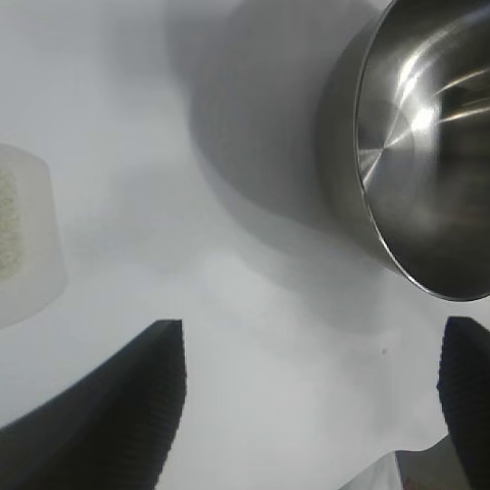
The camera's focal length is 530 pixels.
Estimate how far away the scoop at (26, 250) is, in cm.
28.3
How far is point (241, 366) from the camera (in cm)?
36.6
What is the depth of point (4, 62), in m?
0.273
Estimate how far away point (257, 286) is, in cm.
36.9
